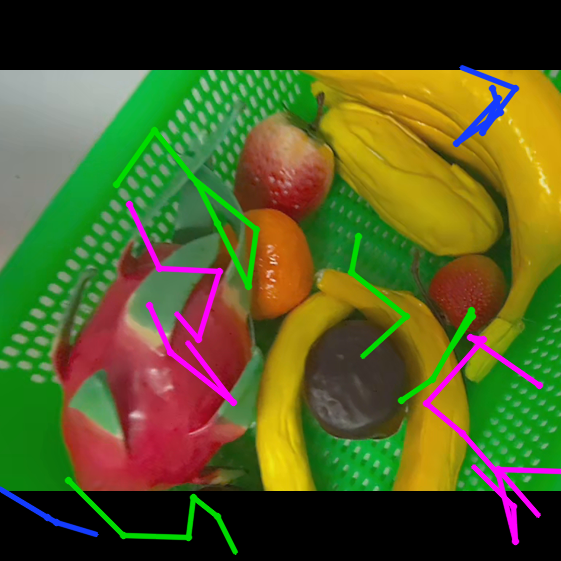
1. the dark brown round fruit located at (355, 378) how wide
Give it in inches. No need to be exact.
2 inches
